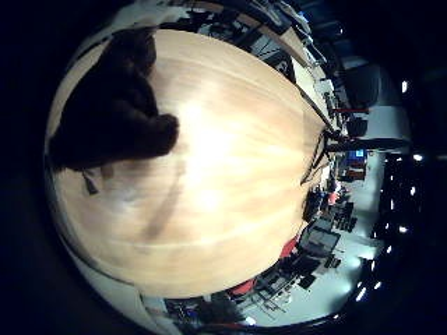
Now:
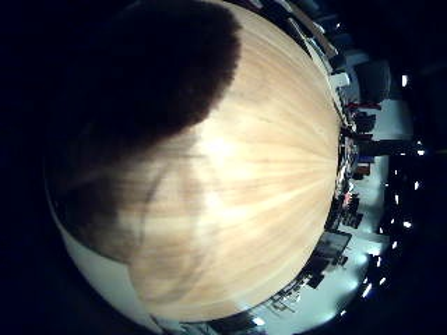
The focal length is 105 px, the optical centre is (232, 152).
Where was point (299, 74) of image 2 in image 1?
[252, 93]
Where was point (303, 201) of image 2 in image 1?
[248, 167]
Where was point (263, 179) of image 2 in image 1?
[215, 144]
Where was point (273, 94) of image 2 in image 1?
[224, 110]
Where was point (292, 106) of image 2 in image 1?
[238, 114]
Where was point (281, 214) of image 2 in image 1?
[228, 166]
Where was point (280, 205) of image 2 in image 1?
[226, 160]
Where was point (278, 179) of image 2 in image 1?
[224, 147]
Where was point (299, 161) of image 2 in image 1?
[240, 141]
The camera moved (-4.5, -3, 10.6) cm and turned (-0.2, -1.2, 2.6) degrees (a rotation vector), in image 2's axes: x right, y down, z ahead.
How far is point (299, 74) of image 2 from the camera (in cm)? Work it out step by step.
In image 1: (252, 93)
Lens distortion: too large to triangulate
Estimated depth ≈ 10.0 cm
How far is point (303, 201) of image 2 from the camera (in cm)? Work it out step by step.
In image 1: (248, 167)
Lens distortion: too large to triangulate
Estimated depth ≈ 9.9 cm
